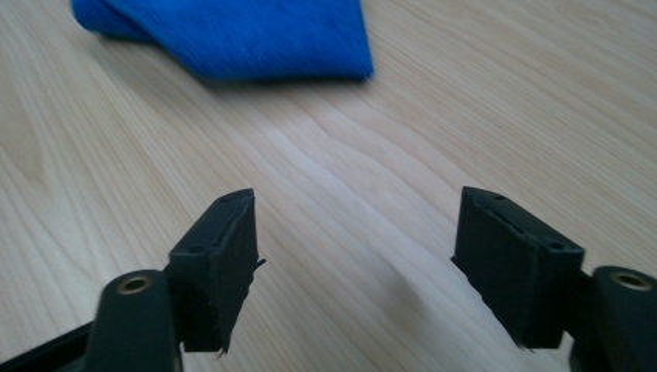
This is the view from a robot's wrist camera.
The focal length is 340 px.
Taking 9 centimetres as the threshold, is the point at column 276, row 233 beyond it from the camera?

yes

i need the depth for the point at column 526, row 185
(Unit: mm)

approximately 147 millimetres

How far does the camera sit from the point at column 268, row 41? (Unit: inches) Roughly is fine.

approximately 7 inches

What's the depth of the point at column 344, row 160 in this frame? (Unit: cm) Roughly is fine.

approximately 15 centimetres

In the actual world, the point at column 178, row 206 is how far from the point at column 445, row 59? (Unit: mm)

approximately 157 millimetres

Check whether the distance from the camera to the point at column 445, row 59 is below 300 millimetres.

yes

